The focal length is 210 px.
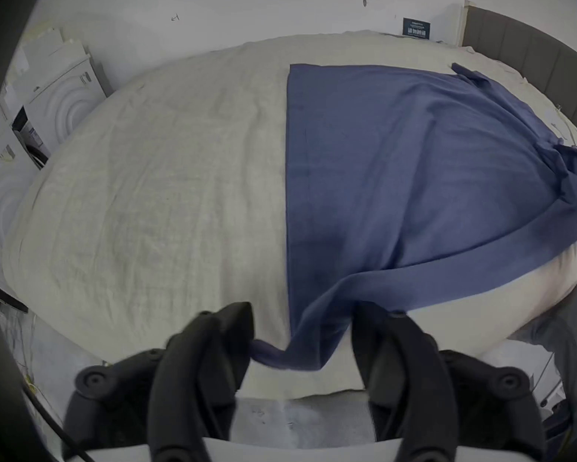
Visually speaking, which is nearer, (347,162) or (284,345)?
(284,345)

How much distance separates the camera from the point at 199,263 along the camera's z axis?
6.47 inches

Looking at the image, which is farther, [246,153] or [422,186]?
[246,153]

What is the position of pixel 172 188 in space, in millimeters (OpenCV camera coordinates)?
(-133, -46, 214)

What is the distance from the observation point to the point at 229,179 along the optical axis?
20.8 centimetres

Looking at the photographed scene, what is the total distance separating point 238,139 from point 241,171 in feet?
0.20

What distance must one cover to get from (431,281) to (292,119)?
0.793 ft

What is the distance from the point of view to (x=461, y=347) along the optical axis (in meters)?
0.10

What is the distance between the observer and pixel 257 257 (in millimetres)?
161

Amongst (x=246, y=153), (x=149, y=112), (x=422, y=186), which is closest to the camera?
(x=422, y=186)

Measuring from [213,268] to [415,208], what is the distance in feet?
0.59

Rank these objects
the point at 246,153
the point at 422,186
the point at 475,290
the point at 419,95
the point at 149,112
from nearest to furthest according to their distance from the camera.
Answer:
the point at 475,290 → the point at 422,186 → the point at 246,153 → the point at 419,95 → the point at 149,112

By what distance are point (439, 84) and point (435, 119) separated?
159 mm

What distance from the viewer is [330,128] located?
0.23m

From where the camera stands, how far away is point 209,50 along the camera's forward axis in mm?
794

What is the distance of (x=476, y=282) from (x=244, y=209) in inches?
8.27

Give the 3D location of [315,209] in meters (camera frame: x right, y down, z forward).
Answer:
(0.023, -0.018, 0.176)

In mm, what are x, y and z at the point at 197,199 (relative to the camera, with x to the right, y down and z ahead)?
(-93, -30, 199)

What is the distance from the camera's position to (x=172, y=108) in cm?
33.4

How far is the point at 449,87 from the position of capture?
0.27 metres

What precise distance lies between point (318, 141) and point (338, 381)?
227 mm

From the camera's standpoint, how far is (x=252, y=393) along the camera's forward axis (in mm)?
115

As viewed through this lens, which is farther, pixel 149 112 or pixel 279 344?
pixel 149 112
